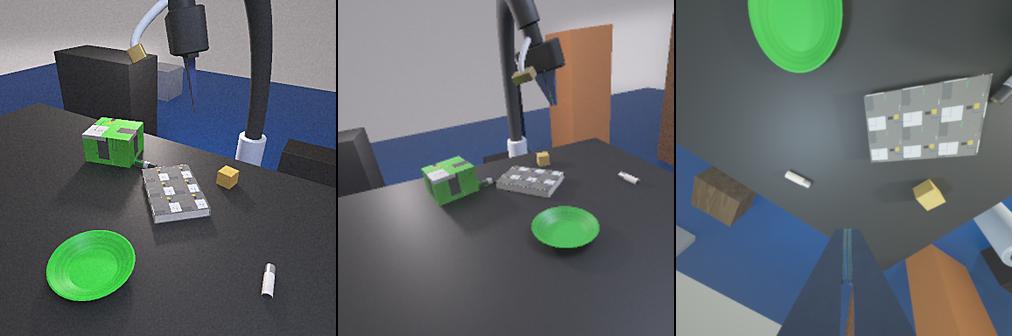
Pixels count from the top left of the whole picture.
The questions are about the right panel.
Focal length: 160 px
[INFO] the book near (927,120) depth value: 28.3 cm.
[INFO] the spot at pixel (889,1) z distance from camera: 24.3 cm.
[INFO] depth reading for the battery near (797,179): 40.9 cm.
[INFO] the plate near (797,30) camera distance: 27.8 cm.
